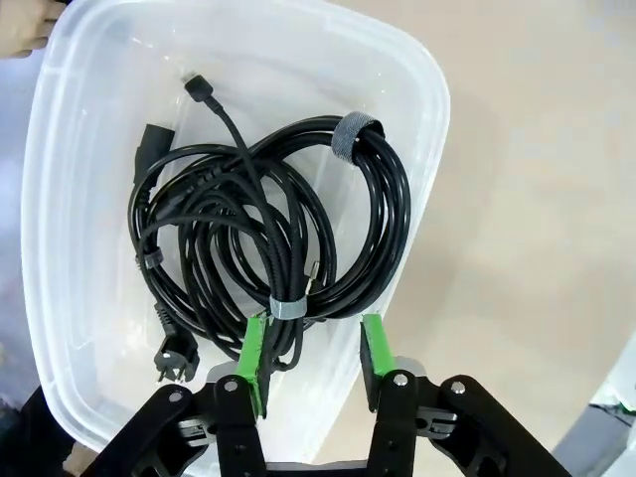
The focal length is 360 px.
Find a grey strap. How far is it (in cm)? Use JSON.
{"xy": [343, 140], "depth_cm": 15.1}
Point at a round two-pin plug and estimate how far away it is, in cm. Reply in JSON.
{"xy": [173, 358], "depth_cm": 26.2}
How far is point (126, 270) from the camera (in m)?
0.277
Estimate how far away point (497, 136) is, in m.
0.248
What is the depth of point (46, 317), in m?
0.198
